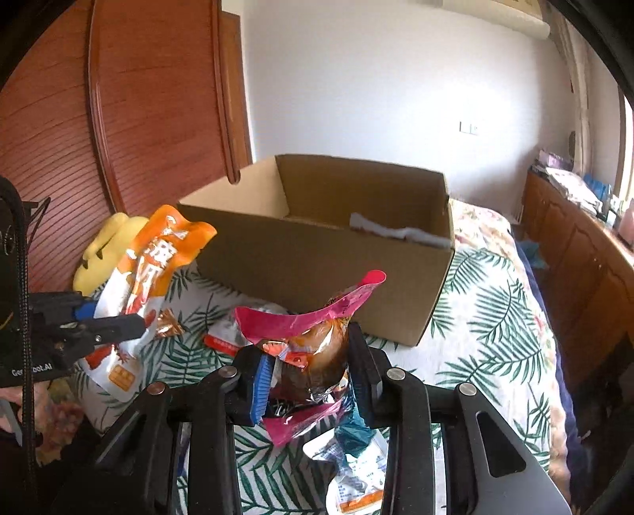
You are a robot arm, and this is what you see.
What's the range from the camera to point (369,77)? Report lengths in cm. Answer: 148 cm.
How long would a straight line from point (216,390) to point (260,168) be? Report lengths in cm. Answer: 39 cm.
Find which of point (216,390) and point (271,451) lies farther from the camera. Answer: Point (271,451).
